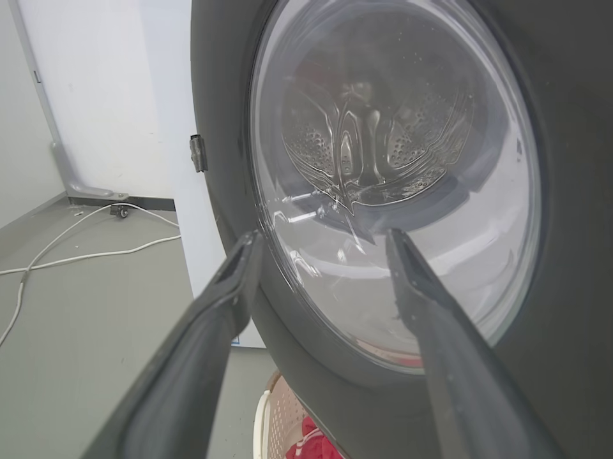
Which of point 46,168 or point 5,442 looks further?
point 46,168

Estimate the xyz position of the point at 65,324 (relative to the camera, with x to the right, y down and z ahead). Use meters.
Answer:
(-0.564, 0.222, 0.760)

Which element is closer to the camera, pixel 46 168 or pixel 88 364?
pixel 88 364

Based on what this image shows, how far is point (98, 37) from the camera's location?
2.979ft

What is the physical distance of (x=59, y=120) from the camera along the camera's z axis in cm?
105.9

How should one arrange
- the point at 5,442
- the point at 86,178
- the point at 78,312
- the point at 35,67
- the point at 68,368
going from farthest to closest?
the point at 86,178
the point at 35,67
the point at 78,312
the point at 68,368
the point at 5,442

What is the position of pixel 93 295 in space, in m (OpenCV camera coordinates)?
(-0.550, 0.171, 0.840)

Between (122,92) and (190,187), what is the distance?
754 millimetres

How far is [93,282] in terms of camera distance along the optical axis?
2.894ft

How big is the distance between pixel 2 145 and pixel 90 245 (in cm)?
36.9

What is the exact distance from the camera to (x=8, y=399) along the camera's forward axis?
0.599 m

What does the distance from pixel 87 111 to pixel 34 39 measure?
0.237 meters

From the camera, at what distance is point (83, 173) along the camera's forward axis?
1.161m

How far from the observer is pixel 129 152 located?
109.8cm

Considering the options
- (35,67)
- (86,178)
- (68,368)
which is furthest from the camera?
(86,178)

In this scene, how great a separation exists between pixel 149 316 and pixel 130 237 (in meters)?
0.399

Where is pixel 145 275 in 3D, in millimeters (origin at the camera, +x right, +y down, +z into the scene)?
(-448, 128, 907)

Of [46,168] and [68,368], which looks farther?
[46,168]

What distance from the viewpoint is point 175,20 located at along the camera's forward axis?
1.174 ft

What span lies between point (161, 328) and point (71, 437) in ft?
0.806

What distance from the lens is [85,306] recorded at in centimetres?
80.6

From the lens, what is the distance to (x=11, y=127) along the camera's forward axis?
93.0cm

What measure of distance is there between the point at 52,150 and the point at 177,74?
998 mm
